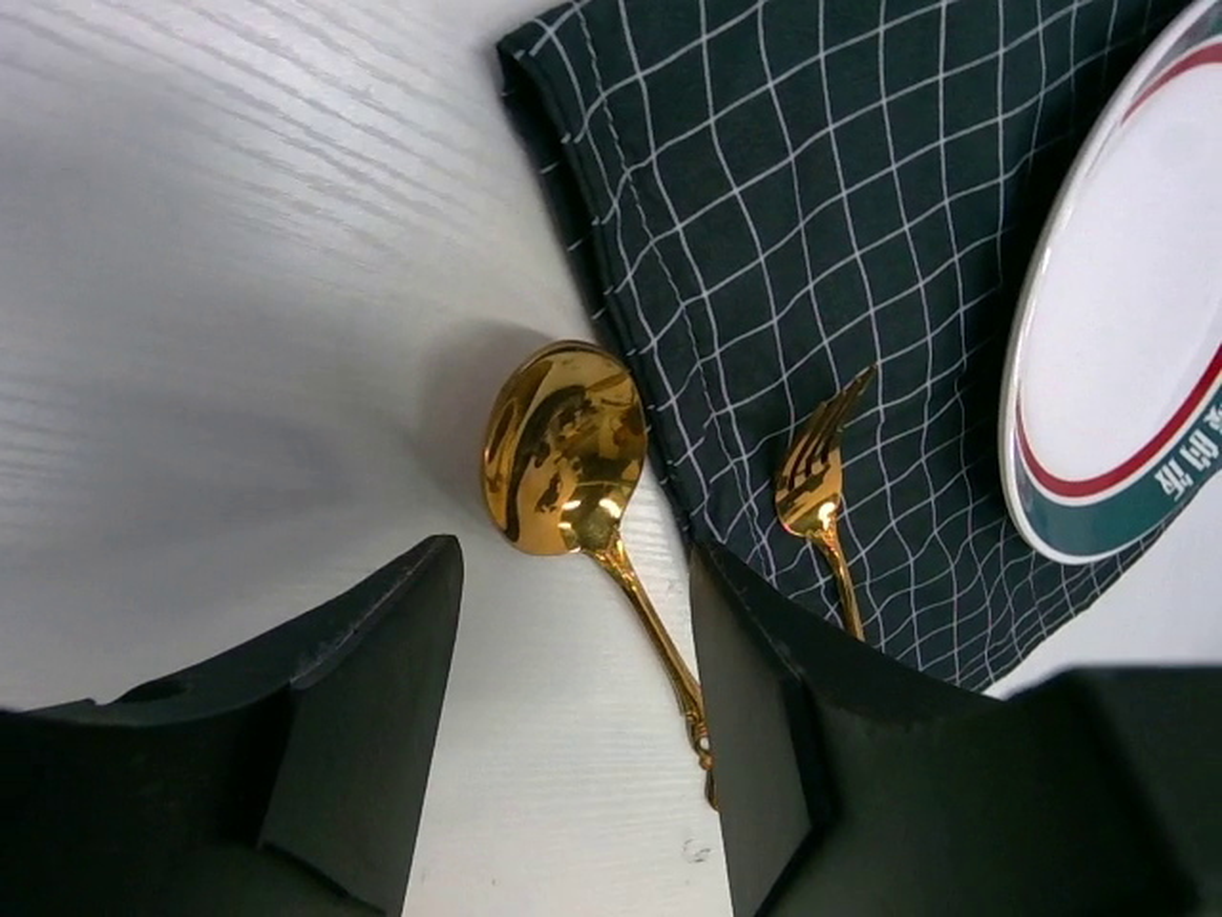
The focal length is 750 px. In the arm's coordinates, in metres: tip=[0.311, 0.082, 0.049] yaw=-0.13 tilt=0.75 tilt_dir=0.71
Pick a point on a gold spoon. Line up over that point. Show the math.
Gold spoon: at (566, 440)
Going straight down, the gripper lands at: (551, 535)
Offset right in the image ≈ -0.001 m
Offset up in the image ≈ 0.024 m
Image right, in the arm's axes = (cos(yaw), sin(yaw)) = (cos(-0.13), sin(-0.13)) = (0.992, -0.130)
Image up, in the arm's axes = (-sin(yaw), cos(yaw)) = (0.130, 0.992)
Move = offset right × image right + offset up × image up = -0.001 × (0.992, -0.130) + 0.024 × (0.130, 0.992) = (0.002, 0.024) m
Target = tip + move = (0.311, 0.082) + (0.002, 0.024) = (0.313, 0.106) m
Distance to move = √(0.002² + 0.024²) = 0.024 m
Lined up already (within 0.02 m)? 0.024 ≥ 0.02, so no
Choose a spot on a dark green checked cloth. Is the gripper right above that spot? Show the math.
Dark green checked cloth: at (799, 190)
Going straight down, the gripper lands at: (551, 535)
Offset right in the image ≈ 0.074 m
Offset up in the image ≈ 0.069 m
Image right, in the arm's axes = (cos(yaw), sin(yaw)) = (cos(-0.13), sin(-0.13)) = (0.992, -0.130)
Image up, in the arm's axes = (-sin(yaw), cos(yaw)) = (0.130, 0.992)
Move = offset right × image right + offset up × image up = 0.074 × (0.992, -0.130) + 0.069 × (0.130, 0.992) = (0.082, 0.059) m
Target = tip + move = (0.311, 0.082) + (0.082, 0.059) = (0.393, 0.141) m
Distance to move = √(0.082² + 0.059²) = 0.101 m
Lined up (within 0.02 m)? 0.101 ≥ 0.02, so no
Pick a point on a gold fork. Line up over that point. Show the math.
Gold fork: at (812, 469)
Going straight down, the gripper lands at: (551, 535)
Offset right in the image ≈ 0.092 m
Offset up in the image ≈ -0.006 m (measured in the arm's xy plane; from this camera angle, the point appears above the landing spot)
Image right, in the arm's axes = (cos(yaw), sin(yaw)) = (cos(-0.13), sin(-0.13)) = (0.992, -0.130)
Image up, in the arm's axes = (-sin(yaw), cos(yaw)) = (0.130, 0.992)
Move = offset right × image right + offset up × image up = 0.092 × (0.992, -0.130) + (-0.006) × (0.130, 0.992) = (0.090, -0.018) m
Target = tip + move = (0.311, 0.082) + (0.090, -0.018) = (0.401, 0.064) m
Distance to move = √(0.090² + (-0.018)²) = 0.092 m
Lined up already (within 0.02 m)? 0.092 ≥ 0.02, so no
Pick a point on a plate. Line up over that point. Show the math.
Plate: at (1114, 363)
Going straight down, the gripper lands at: (551, 535)
Offset right in the image ≈ 0.240 m
Offset up in the image ≈ 0.010 m
Image right, in the arm's axes = (cos(yaw), sin(yaw)) = (cos(-0.13), sin(-0.13)) = (0.992, -0.130)
Image up, in the arm's axes = (-sin(yaw), cos(yaw)) = (0.130, 0.992)
Move = offset right × image right + offset up × image up = 0.240 × (0.992, -0.130) + 0.010 × (0.130, 0.992) = (0.239, -0.021) m
Target = tip + move = (0.311, 0.082) + (0.239, -0.021) = (0.550, 0.061) m
Distance to move = √(0.239² + (-0.021)²) = 0.240 m
Lined up already (within 0.02 m)? 0.240 ≥ 0.02, so no
